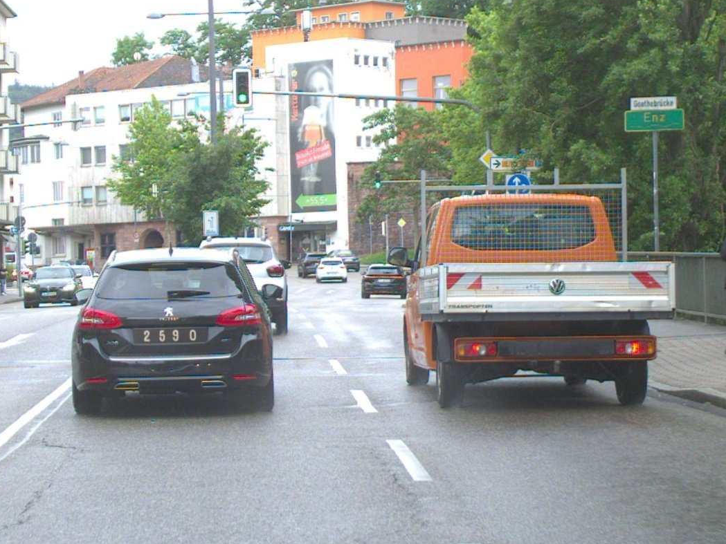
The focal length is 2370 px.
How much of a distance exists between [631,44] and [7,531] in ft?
167

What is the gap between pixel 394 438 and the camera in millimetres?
17933

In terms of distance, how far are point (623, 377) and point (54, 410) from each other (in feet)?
16.5

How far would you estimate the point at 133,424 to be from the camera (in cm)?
1924

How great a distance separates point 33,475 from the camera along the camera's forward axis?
15473 millimetres

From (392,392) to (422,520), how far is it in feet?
33.4

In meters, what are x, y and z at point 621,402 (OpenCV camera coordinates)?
(2.25, 1.13, 20.85)

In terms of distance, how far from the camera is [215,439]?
17.7 metres

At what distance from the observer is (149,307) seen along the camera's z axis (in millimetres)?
19603

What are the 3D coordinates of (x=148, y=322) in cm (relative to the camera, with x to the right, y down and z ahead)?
(-179, 42, 1967)

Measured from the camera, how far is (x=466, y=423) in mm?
18827

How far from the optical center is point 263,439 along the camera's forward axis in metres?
17.6

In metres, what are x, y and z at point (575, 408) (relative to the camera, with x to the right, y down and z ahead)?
(1.77, 1.13, 19.84)

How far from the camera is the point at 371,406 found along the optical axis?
21.1 metres

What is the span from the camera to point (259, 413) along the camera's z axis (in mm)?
20084
